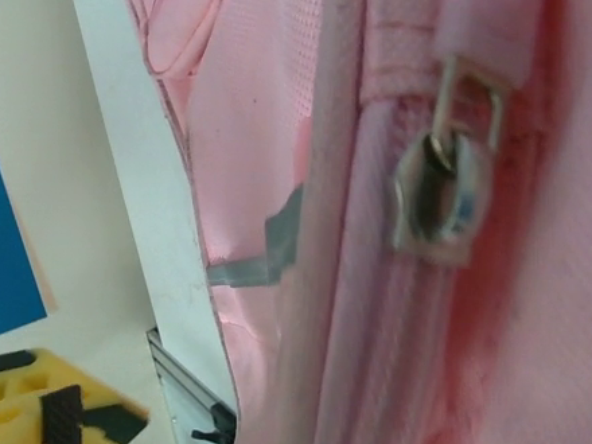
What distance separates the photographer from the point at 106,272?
2.346 ft

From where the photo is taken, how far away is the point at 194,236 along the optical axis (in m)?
0.502

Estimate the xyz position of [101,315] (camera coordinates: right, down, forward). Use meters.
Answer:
(-0.275, 0.133, 0.722)

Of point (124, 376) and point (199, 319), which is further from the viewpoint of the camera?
point (124, 376)

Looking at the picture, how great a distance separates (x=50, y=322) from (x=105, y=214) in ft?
0.533

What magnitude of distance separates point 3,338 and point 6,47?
365 mm

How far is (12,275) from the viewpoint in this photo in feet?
2.100

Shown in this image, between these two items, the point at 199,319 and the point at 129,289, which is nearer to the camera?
the point at 199,319

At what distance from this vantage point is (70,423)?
0.278 ft

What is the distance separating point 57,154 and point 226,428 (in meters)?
0.398

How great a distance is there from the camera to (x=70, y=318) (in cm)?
69.5

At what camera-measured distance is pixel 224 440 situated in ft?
1.877

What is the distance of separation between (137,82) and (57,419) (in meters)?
0.467

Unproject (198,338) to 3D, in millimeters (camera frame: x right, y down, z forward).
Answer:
(-110, 131, 583)

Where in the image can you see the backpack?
(569, 347)

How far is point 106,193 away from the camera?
69.6 centimetres

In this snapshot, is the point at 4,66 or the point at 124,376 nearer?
the point at 4,66

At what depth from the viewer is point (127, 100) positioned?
54.2 cm
